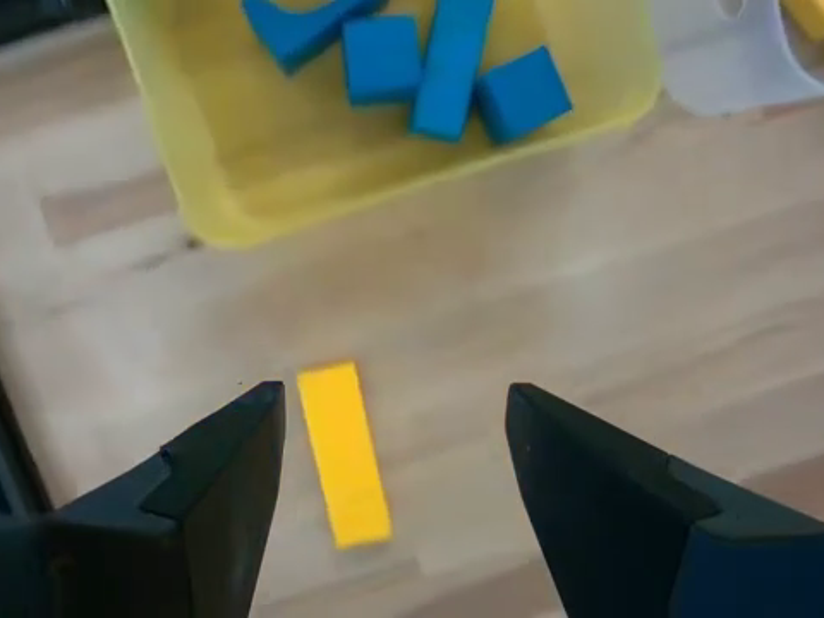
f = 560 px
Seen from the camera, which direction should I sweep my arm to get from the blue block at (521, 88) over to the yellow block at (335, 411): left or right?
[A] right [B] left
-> [B] left
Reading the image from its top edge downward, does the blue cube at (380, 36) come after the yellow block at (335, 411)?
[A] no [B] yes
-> [A] no
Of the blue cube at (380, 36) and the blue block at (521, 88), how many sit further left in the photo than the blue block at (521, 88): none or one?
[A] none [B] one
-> [B] one
